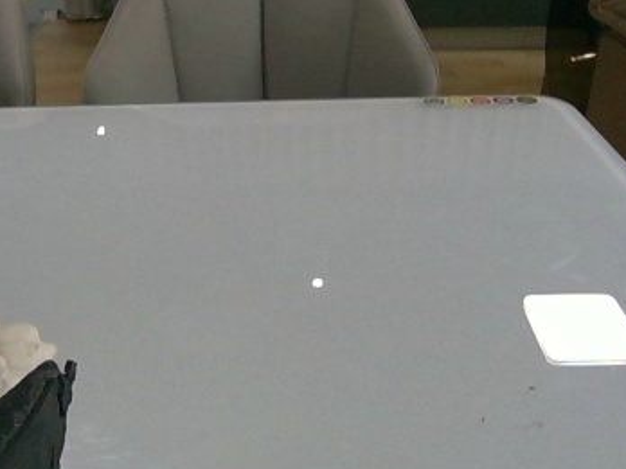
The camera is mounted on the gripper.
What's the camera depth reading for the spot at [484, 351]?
49.9 cm

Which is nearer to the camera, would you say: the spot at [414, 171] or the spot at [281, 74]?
the spot at [414, 171]

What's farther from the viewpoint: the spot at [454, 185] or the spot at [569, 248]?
the spot at [454, 185]

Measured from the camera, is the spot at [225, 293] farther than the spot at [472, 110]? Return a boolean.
false

